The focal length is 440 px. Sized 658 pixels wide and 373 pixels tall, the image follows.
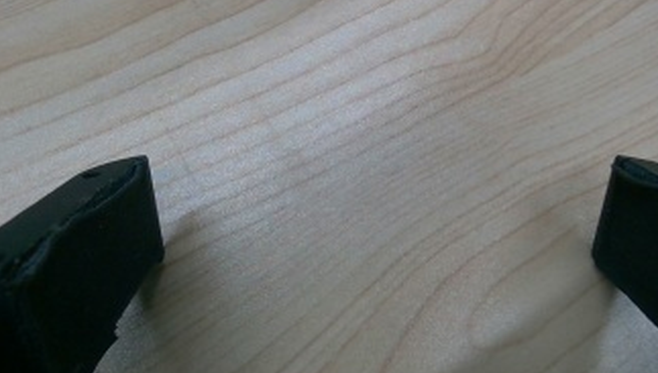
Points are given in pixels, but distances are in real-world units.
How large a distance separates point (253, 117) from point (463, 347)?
0.224 ft

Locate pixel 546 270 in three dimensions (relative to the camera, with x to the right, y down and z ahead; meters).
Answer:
(0.046, 0.018, 0.092)

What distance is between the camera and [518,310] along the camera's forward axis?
0.09 m

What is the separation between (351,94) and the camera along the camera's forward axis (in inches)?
4.24

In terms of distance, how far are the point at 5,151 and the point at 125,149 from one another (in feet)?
0.09

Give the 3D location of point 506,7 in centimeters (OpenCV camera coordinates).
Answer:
(4.8, -4.9, 11.7)

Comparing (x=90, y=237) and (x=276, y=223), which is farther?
(x=276, y=223)

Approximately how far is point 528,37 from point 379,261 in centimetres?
7.2

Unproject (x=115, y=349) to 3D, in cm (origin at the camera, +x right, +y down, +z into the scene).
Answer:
(-4.2, 3.2, 8.8)

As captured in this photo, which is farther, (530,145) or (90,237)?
(530,145)

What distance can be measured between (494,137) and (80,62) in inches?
4.07

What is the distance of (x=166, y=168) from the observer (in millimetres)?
101

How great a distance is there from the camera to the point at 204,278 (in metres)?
0.09

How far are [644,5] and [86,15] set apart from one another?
15.1 cm

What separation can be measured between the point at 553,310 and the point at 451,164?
0.123 ft

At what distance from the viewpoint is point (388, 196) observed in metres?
0.10

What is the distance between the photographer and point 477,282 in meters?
0.09

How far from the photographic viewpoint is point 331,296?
90mm

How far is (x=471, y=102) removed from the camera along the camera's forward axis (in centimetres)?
10.7

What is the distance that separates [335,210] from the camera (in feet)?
0.32
